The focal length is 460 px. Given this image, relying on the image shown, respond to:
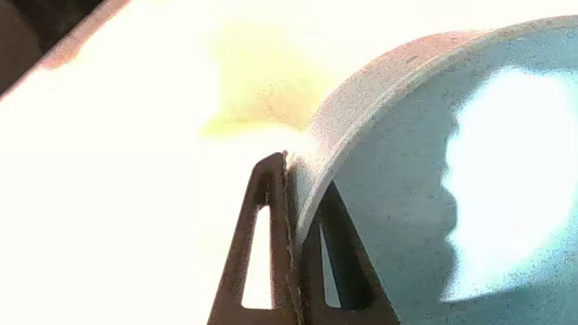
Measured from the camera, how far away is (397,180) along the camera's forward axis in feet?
0.519

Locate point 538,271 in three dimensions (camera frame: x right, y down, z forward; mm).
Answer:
(82, 37, 158)

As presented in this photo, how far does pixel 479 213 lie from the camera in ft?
0.538

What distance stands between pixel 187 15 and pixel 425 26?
20.4cm

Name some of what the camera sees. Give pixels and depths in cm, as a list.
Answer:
- light blue bowl [508,227]: 16.3 cm

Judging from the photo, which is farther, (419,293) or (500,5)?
(500,5)

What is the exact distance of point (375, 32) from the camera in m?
0.382

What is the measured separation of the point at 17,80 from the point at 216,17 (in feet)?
0.442

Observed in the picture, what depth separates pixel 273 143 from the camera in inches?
14.06

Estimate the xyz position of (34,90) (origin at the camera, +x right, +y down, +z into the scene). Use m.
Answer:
(-0.160, -0.045, 0.275)

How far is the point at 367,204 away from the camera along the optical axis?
16.0cm

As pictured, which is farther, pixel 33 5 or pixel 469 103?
pixel 33 5

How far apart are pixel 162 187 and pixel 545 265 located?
24.5 cm

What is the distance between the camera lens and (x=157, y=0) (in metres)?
0.296

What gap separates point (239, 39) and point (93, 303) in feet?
0.725

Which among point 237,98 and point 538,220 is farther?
point 237,98

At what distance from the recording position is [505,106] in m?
0.150

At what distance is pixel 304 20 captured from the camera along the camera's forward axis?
13.78 inches
